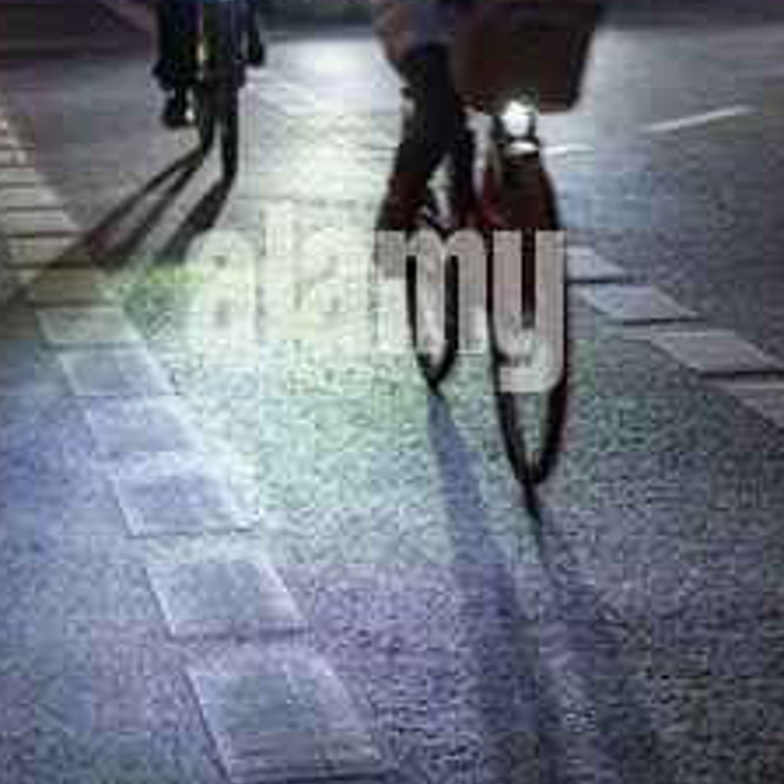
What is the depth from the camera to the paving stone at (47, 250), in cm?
1061.7
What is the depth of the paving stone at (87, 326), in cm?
905.1
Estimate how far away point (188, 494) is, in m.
6.840
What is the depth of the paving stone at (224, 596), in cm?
596.9
